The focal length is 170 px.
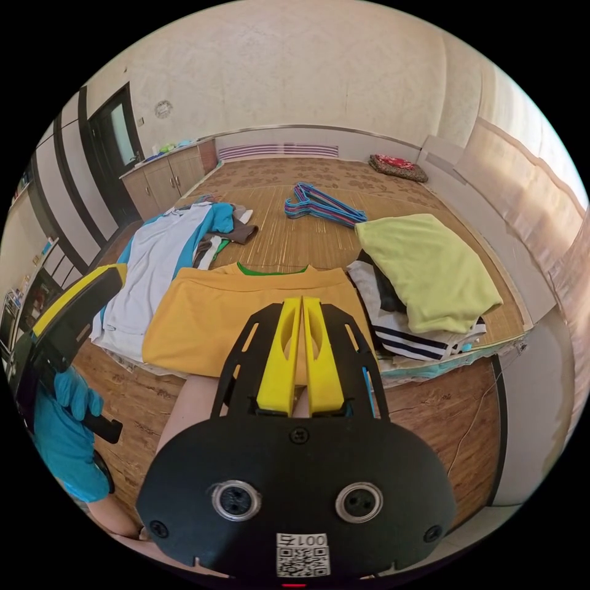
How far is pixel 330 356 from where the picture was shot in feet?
0.25

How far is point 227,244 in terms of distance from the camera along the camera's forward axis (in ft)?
2.12

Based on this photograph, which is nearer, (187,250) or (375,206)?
(187,250)

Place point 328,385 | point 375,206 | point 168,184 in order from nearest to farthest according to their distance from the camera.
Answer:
point 328,385
point 375,206
point 168,184

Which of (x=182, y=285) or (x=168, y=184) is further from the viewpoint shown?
(x=168, y=184)

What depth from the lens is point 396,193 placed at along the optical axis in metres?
1.07

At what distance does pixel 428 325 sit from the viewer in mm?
242

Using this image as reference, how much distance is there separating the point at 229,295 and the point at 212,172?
1.74 metres

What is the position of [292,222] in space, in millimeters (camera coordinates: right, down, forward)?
(-20, -354, 742)

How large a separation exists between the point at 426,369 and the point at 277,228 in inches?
30.31

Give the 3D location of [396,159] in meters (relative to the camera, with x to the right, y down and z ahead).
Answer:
(1.134, -1.592, 1.370)

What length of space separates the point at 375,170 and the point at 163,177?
2.33 metres

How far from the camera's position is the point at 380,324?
0.37m

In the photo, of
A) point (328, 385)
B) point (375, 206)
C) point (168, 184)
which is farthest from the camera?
point (168, 184)

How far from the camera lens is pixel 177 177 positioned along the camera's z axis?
1.32m

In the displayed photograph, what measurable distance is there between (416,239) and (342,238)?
0.38 meters

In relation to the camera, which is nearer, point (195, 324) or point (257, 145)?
point (195, 324)

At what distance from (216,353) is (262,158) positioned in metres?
2.14

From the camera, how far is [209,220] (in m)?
0.61

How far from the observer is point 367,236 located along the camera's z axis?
15.77 inches

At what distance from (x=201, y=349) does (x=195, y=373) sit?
61 millimetres

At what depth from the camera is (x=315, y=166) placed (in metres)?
1.36

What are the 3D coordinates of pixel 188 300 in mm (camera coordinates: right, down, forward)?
(-303, 3, 429)
